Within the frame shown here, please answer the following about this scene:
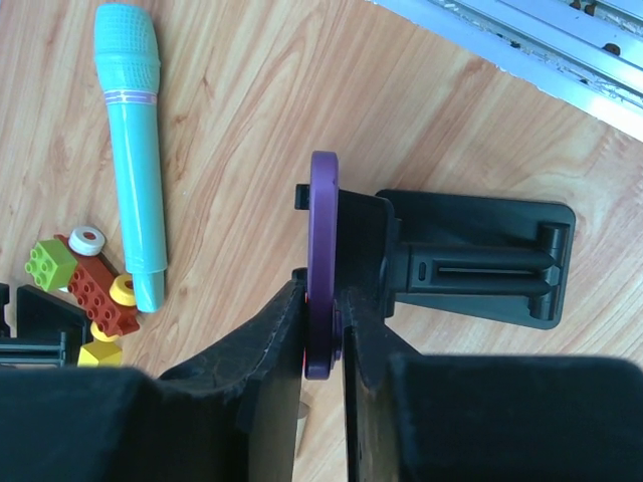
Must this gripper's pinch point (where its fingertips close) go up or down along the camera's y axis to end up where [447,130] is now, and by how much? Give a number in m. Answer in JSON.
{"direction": "up", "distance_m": 0.082}

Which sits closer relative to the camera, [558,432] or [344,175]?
[558,432]

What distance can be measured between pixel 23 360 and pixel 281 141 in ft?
1.07

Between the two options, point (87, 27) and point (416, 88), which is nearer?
point (416, 88)

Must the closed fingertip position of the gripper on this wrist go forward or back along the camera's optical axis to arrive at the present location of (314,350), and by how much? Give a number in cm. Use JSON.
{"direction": "back", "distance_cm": 2.5}

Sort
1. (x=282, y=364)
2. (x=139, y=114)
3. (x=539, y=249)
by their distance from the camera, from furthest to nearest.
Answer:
1. (x=139, y=114)
2. (x=539, y=249)
3. (x=282, y=364)

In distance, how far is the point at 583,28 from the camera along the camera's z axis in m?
0.23

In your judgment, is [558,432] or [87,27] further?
[87,27]

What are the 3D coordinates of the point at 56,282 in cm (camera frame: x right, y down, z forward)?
(-22.9, 3.6, 38.2)

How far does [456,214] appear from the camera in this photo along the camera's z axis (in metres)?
0.24

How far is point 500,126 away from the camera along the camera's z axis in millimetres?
236

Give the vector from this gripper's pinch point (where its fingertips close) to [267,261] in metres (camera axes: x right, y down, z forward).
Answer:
(-0.040, -0.002, 0.174)

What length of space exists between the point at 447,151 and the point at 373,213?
0.09 metres

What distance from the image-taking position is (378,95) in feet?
0.88

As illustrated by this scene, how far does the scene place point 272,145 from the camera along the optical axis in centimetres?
30.9

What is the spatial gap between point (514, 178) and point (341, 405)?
0.19 metres

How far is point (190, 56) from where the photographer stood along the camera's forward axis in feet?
1.09

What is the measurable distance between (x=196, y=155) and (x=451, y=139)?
0.20m

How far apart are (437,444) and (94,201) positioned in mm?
439

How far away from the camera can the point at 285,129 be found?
302mm

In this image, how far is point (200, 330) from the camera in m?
0.36

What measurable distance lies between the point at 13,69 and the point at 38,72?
42 mm

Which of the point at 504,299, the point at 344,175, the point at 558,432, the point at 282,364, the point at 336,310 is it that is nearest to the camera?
the point at 558,432

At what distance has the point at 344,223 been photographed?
189 millimetres

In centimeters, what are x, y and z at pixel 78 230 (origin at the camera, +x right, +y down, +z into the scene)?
(-21.7, -1.0, 39.5)

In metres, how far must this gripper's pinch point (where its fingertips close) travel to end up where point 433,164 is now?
0.14

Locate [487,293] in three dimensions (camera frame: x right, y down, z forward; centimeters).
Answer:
(8.4, 2.6, 21.2)
